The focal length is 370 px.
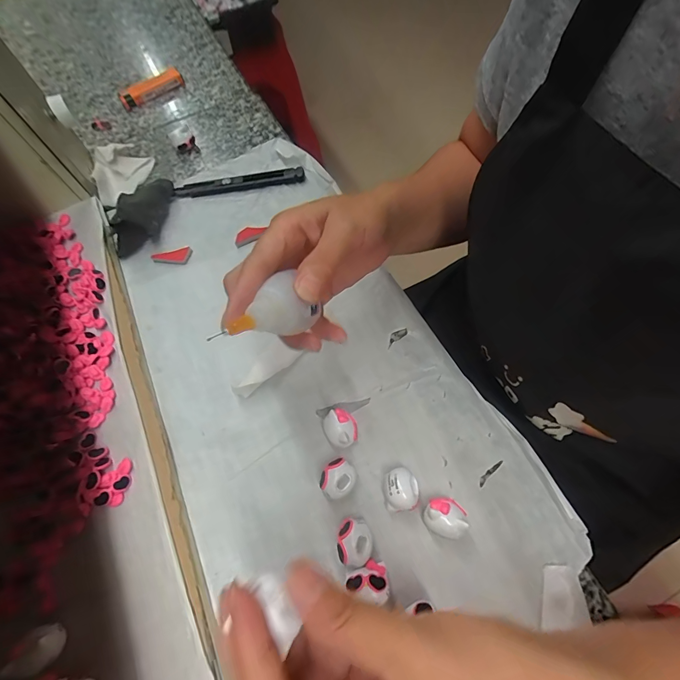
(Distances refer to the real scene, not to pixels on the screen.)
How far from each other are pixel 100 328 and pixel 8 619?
0.19 metres

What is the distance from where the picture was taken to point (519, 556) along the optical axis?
0.23 meters

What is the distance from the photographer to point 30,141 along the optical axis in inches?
11.93

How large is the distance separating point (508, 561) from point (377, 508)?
8.5 cm

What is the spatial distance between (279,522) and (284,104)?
1.43m

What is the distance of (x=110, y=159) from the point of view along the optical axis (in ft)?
1.27

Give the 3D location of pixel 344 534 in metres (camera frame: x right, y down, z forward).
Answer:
(0.002, 0.117, 0.224)

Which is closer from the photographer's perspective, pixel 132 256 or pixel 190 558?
pixel 190 558

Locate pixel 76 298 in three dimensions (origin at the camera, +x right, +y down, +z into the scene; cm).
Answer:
(-21.7, -3.4, 30.5)

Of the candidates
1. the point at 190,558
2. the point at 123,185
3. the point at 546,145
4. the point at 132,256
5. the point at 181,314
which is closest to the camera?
the point at 546,145

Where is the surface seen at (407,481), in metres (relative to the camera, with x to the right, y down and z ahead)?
(0.043, 0.091, 0.237)

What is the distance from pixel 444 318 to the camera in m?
0.40

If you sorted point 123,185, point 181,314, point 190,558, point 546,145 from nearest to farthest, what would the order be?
point 546,145 → point 190,558 → point 181,314 → point 123,185

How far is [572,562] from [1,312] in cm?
44.5

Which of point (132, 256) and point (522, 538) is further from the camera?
point (132, 256)

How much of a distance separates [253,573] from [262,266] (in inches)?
7.46

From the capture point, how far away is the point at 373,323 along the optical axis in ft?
0.99

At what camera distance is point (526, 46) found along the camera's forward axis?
0.21 metres

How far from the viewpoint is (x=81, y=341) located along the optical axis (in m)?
0.29

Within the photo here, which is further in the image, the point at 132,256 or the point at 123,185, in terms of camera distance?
the point at 123,185

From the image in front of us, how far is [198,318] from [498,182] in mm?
246

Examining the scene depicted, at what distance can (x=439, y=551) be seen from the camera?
234mm

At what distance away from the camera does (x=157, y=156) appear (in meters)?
0.41
